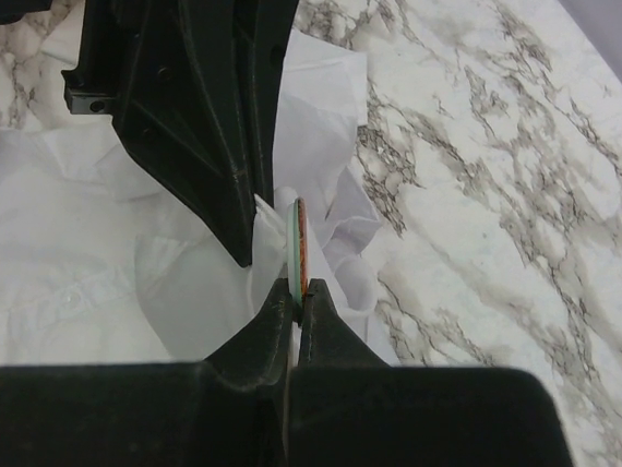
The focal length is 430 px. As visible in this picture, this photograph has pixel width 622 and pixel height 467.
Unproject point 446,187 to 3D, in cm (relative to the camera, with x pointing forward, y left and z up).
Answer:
(41.8, -13.3, 4.6)

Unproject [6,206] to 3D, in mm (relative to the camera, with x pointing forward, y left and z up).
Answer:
(374, 265, 23)

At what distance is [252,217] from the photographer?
0.543ft

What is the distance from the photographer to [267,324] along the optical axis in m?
0.102

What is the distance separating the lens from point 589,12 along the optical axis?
49.7 cm

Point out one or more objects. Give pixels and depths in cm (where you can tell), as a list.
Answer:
- brooch (301, 237): 14.1 cm
- shirt cloth (329, 220)

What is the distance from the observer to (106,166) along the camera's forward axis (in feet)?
1.290

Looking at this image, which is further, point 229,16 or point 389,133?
point 389,133

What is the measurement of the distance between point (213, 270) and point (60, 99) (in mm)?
331

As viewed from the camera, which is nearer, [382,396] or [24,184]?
[382,396]

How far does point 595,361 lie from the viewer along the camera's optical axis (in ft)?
1.213

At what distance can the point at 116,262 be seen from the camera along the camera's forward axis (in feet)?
1.205

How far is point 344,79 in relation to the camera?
1.467 ft

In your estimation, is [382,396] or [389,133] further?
[389,133]

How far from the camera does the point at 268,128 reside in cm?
17.0

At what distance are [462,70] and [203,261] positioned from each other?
393 millimetres

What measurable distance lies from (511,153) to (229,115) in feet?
1.210

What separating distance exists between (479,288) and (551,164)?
0.535ft
